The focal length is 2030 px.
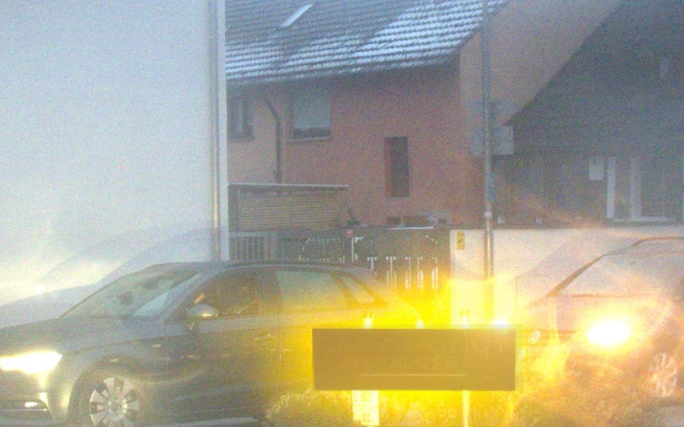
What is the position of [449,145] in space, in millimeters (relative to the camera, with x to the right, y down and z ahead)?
(2571, -1614, 48643)

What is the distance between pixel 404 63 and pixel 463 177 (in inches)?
129

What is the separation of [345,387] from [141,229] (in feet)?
39.8

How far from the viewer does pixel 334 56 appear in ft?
175

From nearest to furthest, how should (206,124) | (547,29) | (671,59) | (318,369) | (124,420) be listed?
(318,369), (124,420), (206,124), (671,59), (547,29)

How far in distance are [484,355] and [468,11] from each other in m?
37.7

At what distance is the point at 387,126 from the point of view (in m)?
50.5

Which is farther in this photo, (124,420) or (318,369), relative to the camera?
(124,420)

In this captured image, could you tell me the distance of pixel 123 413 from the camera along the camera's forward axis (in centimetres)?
1497

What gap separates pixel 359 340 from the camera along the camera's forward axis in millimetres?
13031

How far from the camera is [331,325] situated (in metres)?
13.1

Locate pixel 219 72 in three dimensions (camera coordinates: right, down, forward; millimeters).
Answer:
(-1553, -1778, 25743)

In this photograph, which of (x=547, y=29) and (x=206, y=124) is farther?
(x=547, y=29)

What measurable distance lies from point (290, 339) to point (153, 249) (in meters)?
12.1

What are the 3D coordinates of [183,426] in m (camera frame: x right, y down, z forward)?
(-1.03, 1.38, 13.16)

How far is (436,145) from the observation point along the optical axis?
48900 millimetres

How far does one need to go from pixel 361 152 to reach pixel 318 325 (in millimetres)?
38486

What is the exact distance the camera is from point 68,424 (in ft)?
48.5

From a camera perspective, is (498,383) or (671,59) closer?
(498,383)

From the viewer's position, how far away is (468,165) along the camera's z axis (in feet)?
158

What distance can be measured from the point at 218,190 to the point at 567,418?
42.5 feet

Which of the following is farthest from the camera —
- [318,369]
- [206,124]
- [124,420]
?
[206,124]

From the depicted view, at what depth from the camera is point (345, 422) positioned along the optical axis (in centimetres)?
1304
